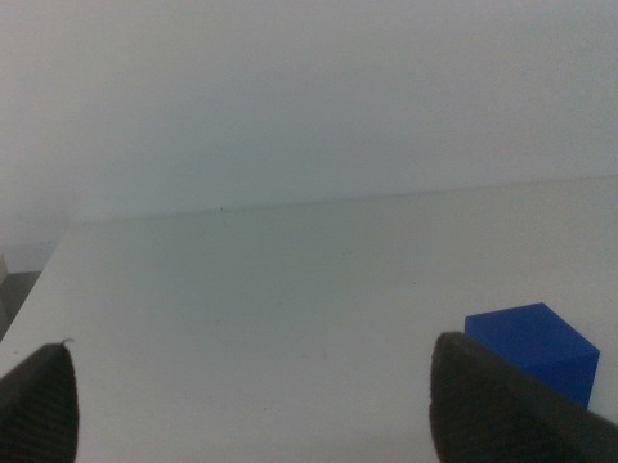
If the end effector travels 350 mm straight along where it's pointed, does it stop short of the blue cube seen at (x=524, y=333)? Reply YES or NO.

NO

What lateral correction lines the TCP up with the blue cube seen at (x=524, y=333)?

It comes to 162 mm to the right.

